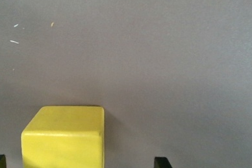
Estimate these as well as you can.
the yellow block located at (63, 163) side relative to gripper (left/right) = left
